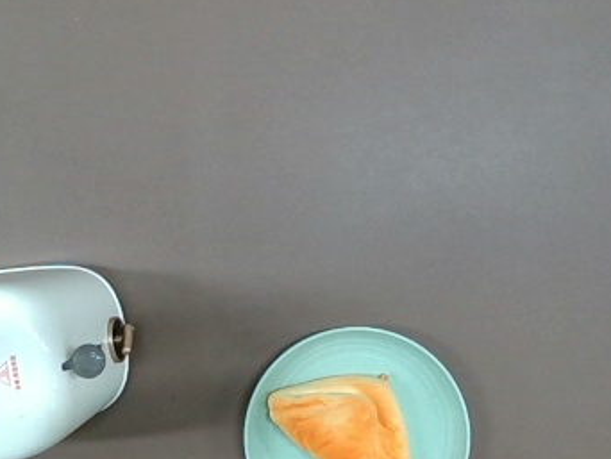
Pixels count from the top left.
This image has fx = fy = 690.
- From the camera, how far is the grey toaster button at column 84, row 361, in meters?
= 0.49
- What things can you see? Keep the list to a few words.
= Toaster, plate, bread, tabletop
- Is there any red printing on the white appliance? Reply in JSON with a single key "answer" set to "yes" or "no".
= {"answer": "yes"}
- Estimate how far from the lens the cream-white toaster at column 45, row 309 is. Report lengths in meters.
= 0.49
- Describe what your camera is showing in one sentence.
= A golden-brown piece of bread or pastry sits on a pale green plate on a grey-brown surface, with part of a white toaster at the left edge.
